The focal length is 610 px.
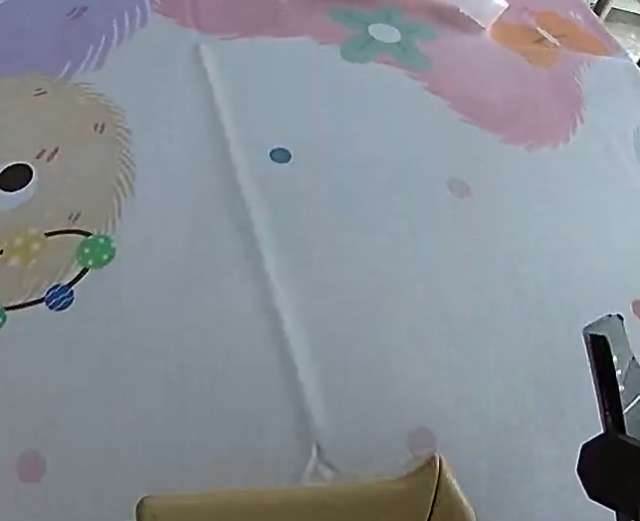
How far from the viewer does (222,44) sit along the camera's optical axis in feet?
1.131

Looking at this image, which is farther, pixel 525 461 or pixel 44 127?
pixel 44 127

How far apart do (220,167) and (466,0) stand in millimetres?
229

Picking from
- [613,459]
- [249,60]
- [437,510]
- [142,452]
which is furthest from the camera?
[249,60]

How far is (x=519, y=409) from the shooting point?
0.247 meters

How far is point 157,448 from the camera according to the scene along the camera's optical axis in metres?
0.211

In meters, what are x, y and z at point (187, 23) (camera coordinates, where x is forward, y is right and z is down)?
(0.352, -0.078, -0.148)

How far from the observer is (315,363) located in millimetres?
242

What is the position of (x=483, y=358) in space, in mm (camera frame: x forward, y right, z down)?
(258, 71, 41)

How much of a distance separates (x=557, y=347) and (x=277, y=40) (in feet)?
0.767

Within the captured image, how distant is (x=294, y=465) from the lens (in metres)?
0.217

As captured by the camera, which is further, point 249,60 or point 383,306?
point 249,60

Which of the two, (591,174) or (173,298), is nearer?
(173,298)

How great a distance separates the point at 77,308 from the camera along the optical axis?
23.7cm

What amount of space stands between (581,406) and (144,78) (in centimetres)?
27.6

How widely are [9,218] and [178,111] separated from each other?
10.2cm

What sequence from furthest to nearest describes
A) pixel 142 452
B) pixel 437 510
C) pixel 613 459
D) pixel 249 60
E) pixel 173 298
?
1. pixel 249 60
2. pixel 173 298
3. pixel 142 452
4. pixel 613 459
5. pixel 437 510

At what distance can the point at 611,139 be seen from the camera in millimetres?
370

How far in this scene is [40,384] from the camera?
21.7cm

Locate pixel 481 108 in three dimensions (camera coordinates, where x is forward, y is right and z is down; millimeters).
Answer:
(353, 95, -94)

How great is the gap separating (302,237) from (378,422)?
0.090 m

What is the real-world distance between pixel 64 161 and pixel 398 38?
220 mm

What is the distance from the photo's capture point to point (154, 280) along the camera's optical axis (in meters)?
0.250
